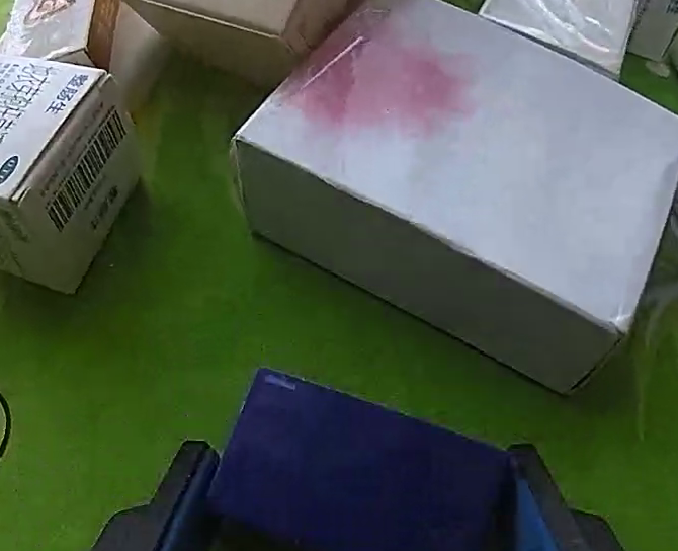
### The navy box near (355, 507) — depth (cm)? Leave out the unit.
10.0

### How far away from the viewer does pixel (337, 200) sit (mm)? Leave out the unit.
122

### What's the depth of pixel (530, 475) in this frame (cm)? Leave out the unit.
10.3

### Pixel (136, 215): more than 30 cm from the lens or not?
no

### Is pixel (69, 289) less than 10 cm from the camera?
no

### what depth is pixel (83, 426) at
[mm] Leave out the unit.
130

